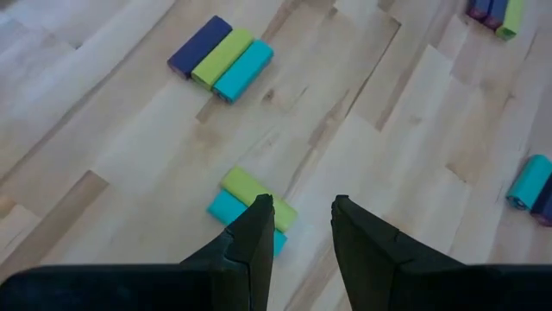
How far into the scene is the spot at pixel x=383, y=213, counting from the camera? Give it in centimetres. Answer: Approximately 29.9 cm.
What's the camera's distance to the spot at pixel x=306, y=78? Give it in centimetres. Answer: Approximately 31.9 cm.
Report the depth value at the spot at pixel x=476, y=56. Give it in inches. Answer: Approximately 15.0 in.
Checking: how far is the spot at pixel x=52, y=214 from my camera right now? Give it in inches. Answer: Approximately 9.3 in.
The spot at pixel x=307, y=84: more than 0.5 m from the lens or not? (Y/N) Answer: N.
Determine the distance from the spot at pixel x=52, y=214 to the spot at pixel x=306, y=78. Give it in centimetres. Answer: Approximately 27.9 cm.
